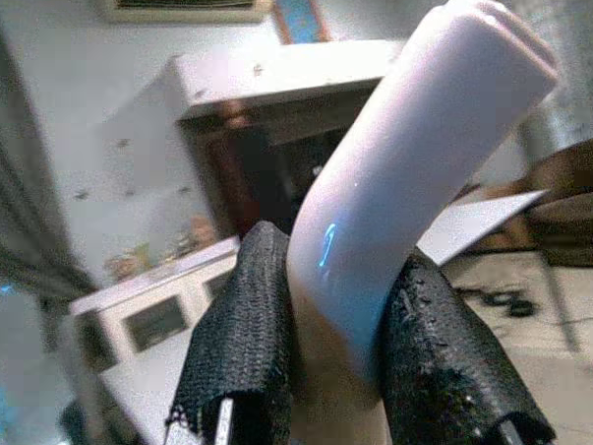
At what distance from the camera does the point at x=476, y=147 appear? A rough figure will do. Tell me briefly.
Maybe 7cm.

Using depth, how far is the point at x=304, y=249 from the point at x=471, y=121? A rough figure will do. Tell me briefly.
Around 3cm, point to point.

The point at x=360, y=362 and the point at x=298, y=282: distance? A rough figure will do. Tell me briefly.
Close to 2cm.

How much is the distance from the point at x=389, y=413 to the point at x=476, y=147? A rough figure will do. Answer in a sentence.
They're about 5cm apart.

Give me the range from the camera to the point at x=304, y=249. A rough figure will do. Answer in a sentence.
The depth is 7cm.

